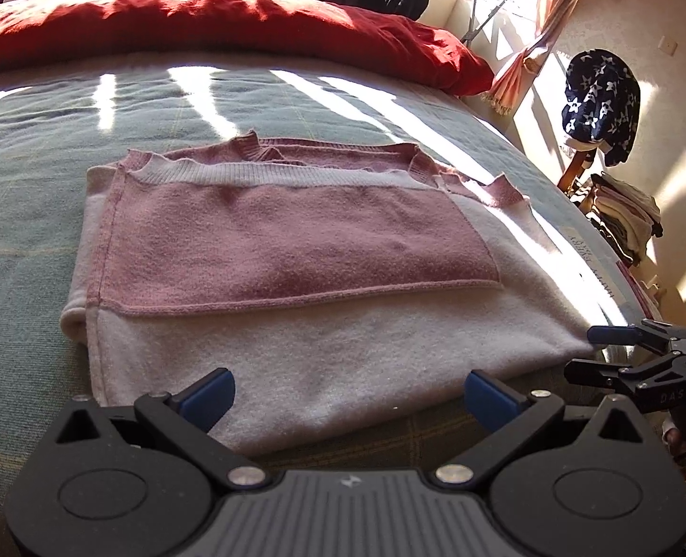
### Who's closer to the camera, the point at 624,133 or the point at 208,264?
point at 208,264

### How far does the point at 312,251 sit from the point at 208,264? Use cm. Roughly is fine. Just the number.
7

### Which is nearest the camera out of the point at 97,320 and the point at 476,279?
point at 97,320

### From the camera, how far is the point at 326,466? Use cm. Roughly is fine. Just the number.
16

### Could you estimate how far the point at 312,251 is from the camera? Use cm. Roughly is fine. Just the number.
22

